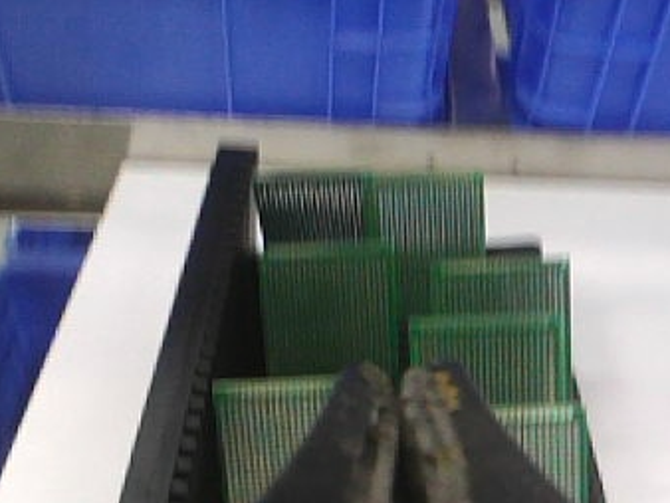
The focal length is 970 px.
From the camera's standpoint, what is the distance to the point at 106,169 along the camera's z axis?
0.656m

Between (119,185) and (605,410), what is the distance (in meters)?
0.333

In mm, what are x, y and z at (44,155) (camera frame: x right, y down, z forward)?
(-189, -63, 648)

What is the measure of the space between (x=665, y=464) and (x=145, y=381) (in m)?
0.253

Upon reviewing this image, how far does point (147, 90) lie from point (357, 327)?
0.266 metres

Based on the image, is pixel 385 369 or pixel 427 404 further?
pixel 385 369

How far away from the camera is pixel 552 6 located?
1.895ft

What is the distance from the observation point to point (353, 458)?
99mm

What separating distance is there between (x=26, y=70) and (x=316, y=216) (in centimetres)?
24.5

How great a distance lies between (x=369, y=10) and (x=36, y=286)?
629 millimetres

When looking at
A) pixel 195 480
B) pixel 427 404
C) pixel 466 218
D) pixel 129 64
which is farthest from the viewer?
pixel 129 64

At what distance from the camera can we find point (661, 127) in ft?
2.092

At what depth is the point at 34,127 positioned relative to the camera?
0.632 meters

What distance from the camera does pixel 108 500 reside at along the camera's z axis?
432 millimetres

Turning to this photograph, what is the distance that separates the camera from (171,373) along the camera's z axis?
0.362m

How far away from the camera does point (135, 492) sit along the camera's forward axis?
32.0 centimetres

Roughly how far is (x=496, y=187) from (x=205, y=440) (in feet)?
1.149

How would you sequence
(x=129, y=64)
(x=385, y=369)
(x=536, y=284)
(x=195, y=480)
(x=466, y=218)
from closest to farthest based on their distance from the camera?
(x=195, y=480), (x=536, y=284), (x=385, y=369), (x=466, y=218), (x=129, y=64)

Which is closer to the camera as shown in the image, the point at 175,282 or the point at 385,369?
the point at 385,369

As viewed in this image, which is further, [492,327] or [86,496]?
[86,496]

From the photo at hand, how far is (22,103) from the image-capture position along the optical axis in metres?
0.635

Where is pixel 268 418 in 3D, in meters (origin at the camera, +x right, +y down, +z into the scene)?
(-0.024, 0.062, 0.364)

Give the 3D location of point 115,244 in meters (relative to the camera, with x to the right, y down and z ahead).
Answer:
(-0.127, -0.004, 0.577)
